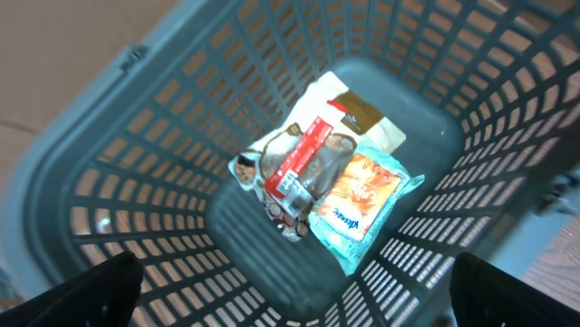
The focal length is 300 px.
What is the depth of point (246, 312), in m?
0.34
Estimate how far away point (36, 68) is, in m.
0.29
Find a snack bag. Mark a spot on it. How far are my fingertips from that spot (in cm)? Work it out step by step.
Where the fingertips would meet: at (287, 269), depth ~ 9.5 cm
Snack bag: at (347, 218), depth ~ 28.1 cm
Ahead = object depth - fingertip depth = 28.1 - 9.5 = 18.6 cm
Right of the fingertips ~ 5.5 cm
Down from the fingertips ~ 1.7 cm
Straight-line distance = sqrt(ahead**2 + right**2 + down**2) = sqrt(18.6**2 + 5.5**2 + 1.7**2) = 19.5 cm
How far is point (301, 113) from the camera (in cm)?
45.0
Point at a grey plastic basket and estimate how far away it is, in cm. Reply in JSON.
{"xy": [464, 66], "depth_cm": 32.8}
